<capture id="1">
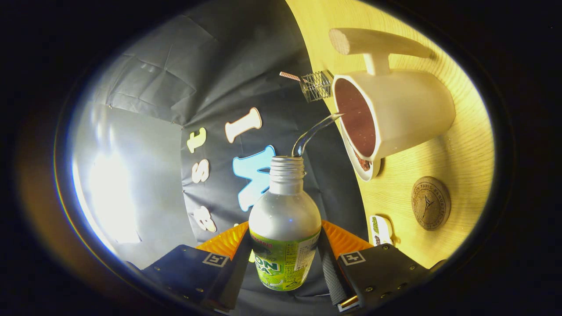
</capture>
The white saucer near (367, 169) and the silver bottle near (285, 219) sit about 26.0 cm from each other.
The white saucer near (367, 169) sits 27.9 cm from the camera.
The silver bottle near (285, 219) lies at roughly 9.3 cm from the camera.
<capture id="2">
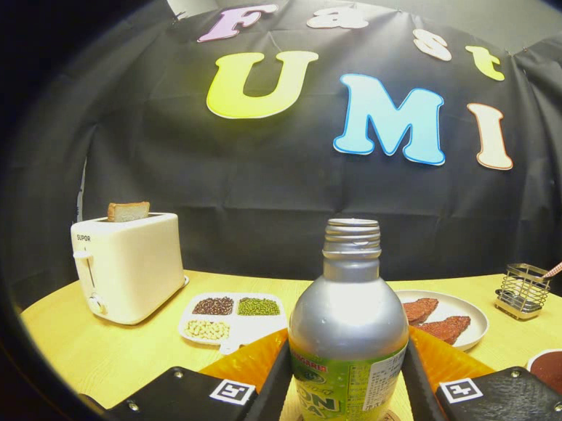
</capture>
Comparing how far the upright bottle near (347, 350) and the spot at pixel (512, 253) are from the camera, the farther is the spot at pixel (512, 253).
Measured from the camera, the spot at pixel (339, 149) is 54.3 cm away.
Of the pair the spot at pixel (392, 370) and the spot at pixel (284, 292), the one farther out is the spot at pixel (284, 292).
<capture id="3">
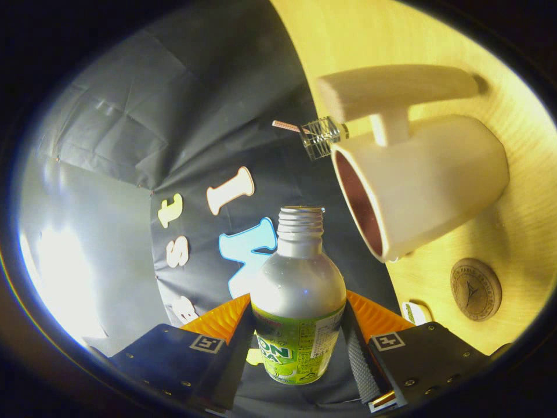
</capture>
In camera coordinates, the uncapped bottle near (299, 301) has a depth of 8.8 cm.
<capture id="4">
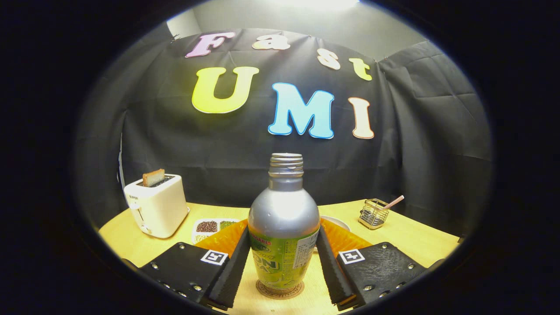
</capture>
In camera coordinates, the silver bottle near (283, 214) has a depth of 9.4 cm.
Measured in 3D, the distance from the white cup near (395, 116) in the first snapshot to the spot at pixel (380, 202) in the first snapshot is 30.8 cm.
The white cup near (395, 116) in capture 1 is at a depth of 5.8 cm.
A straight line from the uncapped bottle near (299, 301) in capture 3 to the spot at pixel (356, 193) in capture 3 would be 8.4 cm long.
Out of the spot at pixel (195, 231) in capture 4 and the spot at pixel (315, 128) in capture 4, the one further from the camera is the spot at pixel (315, 128) in capture 4.
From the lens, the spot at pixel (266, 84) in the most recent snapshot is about 55.1 cm away.
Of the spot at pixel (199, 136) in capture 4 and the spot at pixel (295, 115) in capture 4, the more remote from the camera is the spot at pixel (295, 115) in capture 4.
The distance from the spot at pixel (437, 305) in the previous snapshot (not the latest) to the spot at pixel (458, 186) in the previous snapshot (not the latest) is 24.8 cm.
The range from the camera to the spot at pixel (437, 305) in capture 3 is 16.4 cm.
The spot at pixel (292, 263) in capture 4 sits 9.4 cm from the camera.
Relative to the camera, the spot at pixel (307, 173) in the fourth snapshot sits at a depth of 62.7 cm.
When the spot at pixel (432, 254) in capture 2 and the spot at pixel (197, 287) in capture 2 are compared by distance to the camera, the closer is the spot at pixel (197, 287) in capture 2.
